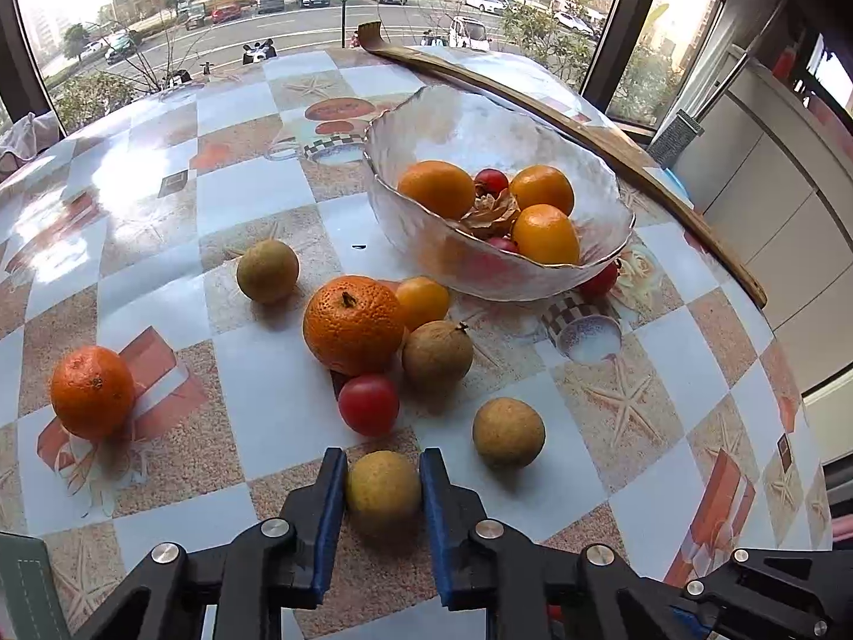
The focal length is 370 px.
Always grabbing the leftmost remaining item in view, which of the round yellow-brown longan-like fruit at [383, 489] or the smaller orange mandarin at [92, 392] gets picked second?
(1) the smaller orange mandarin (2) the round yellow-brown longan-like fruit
2
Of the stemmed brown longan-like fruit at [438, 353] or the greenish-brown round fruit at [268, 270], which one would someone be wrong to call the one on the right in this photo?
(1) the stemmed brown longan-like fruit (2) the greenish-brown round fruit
2
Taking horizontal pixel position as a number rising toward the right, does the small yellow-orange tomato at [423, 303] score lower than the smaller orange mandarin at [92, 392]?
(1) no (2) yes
1
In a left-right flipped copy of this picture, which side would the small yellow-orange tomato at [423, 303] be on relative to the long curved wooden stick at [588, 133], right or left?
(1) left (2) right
2
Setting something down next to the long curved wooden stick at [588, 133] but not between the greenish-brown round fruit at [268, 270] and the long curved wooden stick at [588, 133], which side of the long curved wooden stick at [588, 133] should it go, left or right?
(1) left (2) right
2
